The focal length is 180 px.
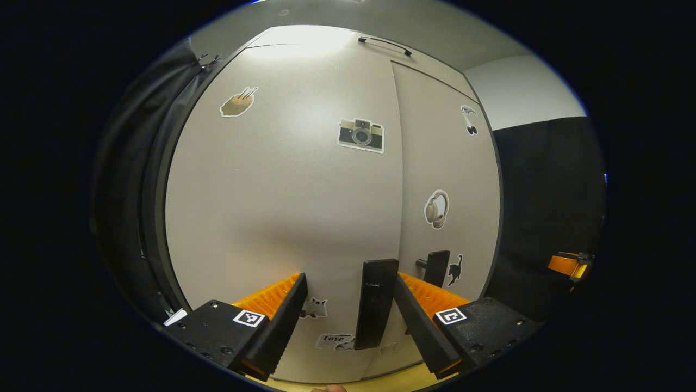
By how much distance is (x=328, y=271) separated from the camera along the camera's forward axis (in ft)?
0.481

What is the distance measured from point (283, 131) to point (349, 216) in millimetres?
113

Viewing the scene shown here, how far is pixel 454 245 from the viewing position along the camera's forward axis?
0.195 m

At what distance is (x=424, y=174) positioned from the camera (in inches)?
7.47

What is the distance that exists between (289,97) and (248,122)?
2.14 inches

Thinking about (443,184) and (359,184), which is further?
(443,184)

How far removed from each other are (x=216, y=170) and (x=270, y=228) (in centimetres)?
8.5

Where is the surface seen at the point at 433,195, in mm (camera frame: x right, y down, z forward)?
(103, -3, 190)

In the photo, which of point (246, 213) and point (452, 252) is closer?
point (246, 213)

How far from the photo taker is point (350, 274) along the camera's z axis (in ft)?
0.496

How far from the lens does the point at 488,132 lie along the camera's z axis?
9.85 inches

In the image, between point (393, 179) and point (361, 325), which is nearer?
point (361, 325)

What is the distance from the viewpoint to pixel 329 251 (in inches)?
5.86

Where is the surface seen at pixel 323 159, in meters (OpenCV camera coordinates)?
(-0.022, -0.041, 0.156)

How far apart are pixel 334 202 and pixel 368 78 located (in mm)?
195

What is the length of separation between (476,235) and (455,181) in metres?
0.106

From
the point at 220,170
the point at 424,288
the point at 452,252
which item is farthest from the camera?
the point at 452,252

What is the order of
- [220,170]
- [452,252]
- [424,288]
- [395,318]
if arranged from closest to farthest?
[424,288], [220,170], [395,318], [452,252]

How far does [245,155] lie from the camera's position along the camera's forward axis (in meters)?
0.139

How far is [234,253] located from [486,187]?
14.21 inches

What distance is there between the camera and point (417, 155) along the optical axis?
19.0 cm

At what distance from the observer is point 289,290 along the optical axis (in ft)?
0.352

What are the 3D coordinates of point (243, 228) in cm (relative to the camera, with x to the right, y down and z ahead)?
(-9.3, 3.1, 13.3)
